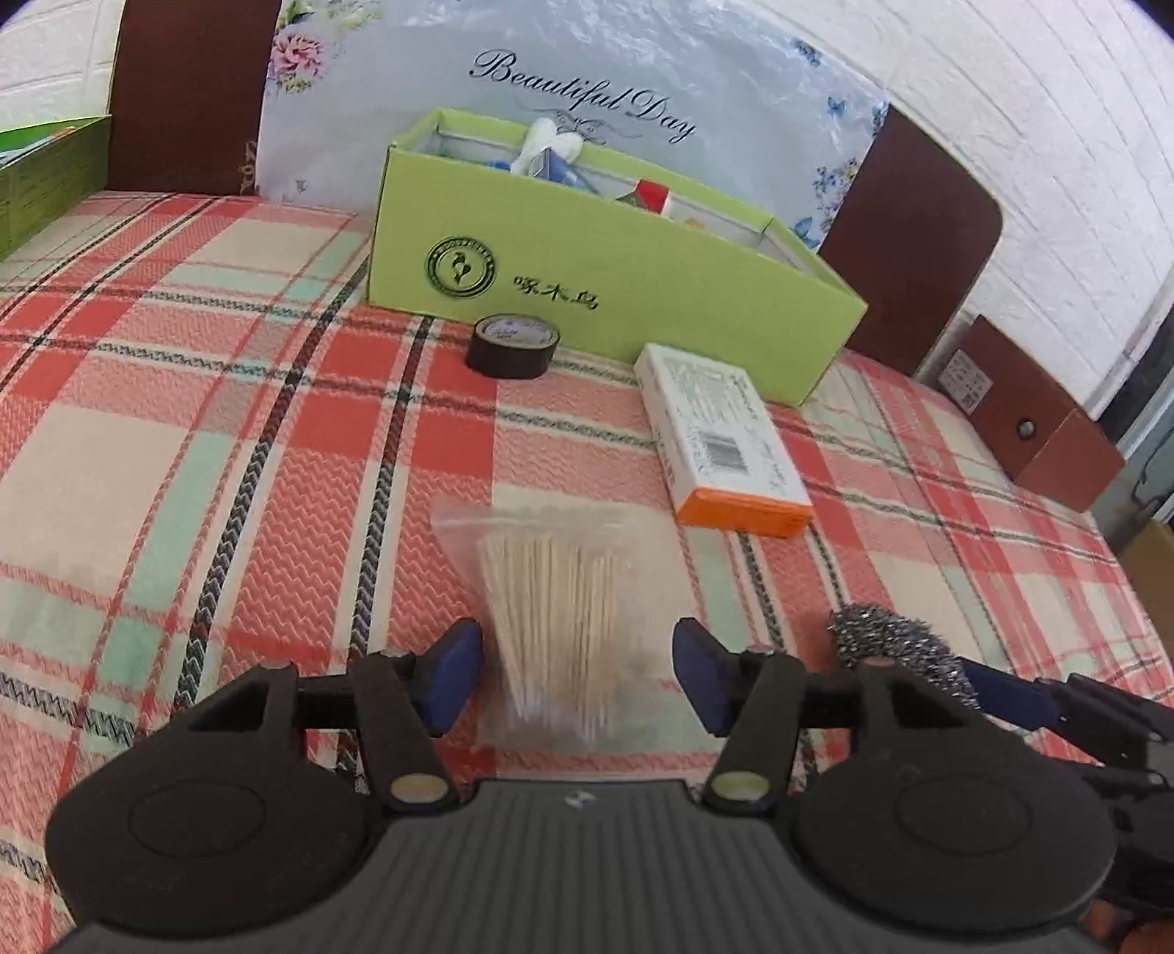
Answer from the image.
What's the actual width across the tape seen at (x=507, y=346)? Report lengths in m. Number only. 0.041
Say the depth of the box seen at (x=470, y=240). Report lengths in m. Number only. 0.238
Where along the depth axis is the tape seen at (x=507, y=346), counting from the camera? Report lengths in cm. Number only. 24.1
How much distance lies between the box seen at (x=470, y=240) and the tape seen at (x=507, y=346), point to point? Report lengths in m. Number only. 0.058
